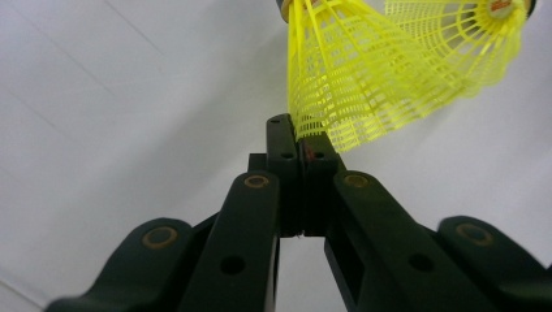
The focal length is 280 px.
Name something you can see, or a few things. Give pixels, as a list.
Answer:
- yellow shuttlecock [352, 85]

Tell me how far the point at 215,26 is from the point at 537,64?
0.20 m

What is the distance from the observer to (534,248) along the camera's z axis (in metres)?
0.19

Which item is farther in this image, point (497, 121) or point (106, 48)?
point (497, 121)

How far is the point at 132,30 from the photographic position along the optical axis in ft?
0.45

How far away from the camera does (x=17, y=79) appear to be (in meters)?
0.13

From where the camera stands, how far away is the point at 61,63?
0.13 metres

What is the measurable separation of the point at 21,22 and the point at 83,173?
0.07m

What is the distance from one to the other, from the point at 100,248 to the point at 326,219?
0.12m

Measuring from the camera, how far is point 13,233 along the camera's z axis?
0.443 ft

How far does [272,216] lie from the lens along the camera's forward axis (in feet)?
0.21

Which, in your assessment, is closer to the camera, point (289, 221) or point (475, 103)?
point (289, 221)

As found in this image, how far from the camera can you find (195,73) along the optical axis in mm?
143

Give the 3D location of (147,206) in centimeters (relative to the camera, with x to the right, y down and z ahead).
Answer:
(-6.6, 2.6, 14.5)

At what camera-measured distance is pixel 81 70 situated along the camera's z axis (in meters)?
0.13

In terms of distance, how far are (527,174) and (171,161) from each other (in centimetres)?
22.3

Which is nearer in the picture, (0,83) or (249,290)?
(249,290)

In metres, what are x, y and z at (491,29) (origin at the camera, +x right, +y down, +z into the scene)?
(0.107, -0.063, 0.140)
